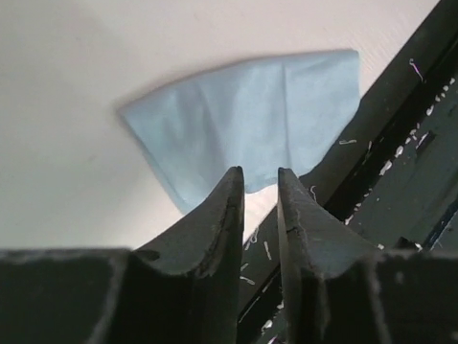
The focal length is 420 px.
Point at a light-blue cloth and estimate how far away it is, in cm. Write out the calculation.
Pixel: (255, 115)
Endpoints: (146, 158), (359, 92)
Span in pixels = sqrt((359 - 146)**2 + (158 - 92)**2) = 223 px
Physical span ~ 12.6 cm
Distance = focal length * physical span / span in pixels = 420 * 12.6 / 223 = 23.7 cm
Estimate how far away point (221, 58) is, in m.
0.219
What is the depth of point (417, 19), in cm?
26.0
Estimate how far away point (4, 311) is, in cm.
3.1
